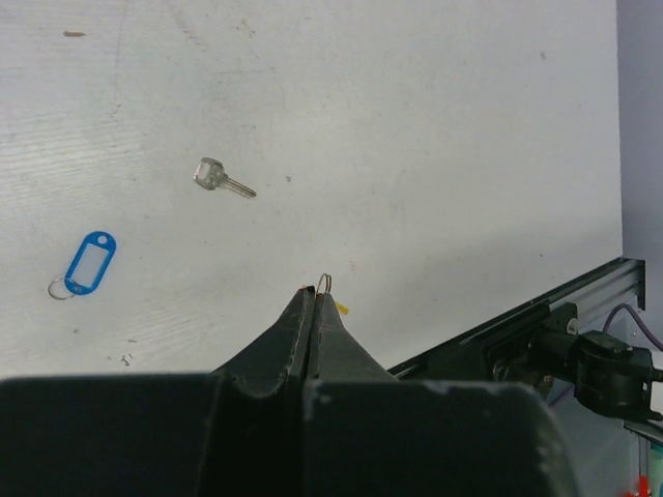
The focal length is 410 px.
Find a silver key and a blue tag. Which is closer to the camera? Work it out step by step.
Silver key: pixel (210, 175), depth ≈ 33.3 cm
Blue tag: pixel (84, 274), depth ≈ 29.5 cm
Comparison: 29.5 < 33.3
Closer: blue tag
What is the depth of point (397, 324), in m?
0.449
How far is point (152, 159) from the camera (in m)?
0.310
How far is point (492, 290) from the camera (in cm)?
52.2
